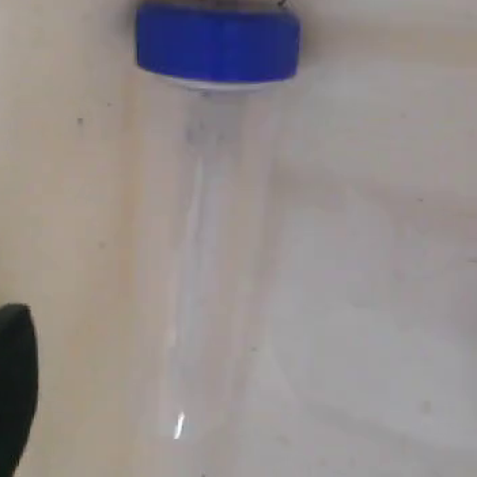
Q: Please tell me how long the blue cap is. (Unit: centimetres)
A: 3.2 cm.
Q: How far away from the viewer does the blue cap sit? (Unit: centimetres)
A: 12.3 cm.
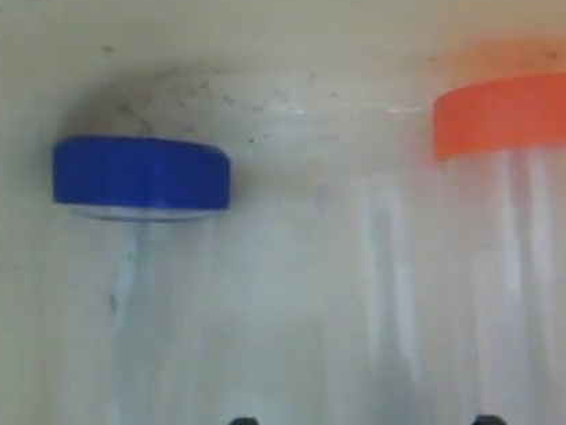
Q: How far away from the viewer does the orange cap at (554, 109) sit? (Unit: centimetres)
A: 13.1 cm.
